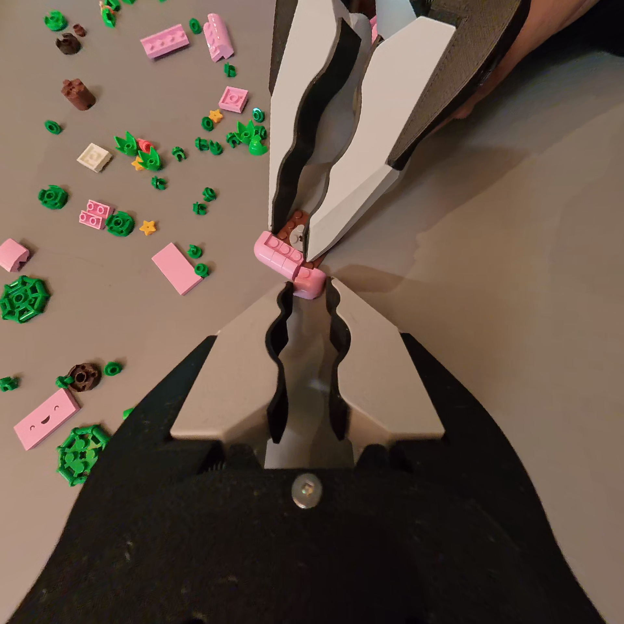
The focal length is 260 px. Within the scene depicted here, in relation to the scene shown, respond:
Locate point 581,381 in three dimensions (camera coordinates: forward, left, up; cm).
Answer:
(13.5, -13.9, -3.6)

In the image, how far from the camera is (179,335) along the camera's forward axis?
6.02 inches

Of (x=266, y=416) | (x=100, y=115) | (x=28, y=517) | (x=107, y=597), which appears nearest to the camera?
(x=107, y=597)

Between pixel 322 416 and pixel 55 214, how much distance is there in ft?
0.716

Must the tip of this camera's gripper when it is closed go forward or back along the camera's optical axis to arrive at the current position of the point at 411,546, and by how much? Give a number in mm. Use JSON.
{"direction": "back", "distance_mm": 109}

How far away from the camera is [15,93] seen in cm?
20.0

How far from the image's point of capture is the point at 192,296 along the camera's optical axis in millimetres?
158

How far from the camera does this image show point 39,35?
21.2 centimetres

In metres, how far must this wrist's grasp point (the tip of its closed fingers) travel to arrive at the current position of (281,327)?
0.055

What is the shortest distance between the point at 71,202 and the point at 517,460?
0.263 meters

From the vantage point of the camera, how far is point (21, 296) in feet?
0.531

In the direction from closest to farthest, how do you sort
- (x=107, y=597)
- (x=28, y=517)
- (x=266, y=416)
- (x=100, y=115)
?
(x=107, y=597) < (x=266, y=416) < (x=28, y=517) < (x=100, y=115)

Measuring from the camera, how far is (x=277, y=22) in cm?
11.3

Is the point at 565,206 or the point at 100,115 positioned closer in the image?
the point at 565,206

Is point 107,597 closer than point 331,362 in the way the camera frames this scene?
Yes

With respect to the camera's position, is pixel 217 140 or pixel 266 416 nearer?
pixel 266 416

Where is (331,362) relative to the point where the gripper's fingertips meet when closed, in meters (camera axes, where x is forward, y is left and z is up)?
(-0.008, -0.011, -0.042)

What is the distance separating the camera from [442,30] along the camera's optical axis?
0.274ft

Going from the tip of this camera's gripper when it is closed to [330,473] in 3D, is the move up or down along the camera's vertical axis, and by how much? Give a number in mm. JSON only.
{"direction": "down", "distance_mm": 47}

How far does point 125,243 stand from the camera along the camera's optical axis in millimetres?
168

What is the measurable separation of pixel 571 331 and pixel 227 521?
182 millimetres

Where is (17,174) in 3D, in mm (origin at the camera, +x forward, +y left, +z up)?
(184, 207, 97)

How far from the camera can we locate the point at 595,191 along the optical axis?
156 millimetres

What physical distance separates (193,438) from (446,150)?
0.676ft

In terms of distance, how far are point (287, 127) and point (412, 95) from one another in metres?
0.058

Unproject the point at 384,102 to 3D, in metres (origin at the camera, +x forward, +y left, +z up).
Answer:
(0.098, -0.027, 0.078)

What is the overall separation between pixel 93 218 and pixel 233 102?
12.2 centimetres
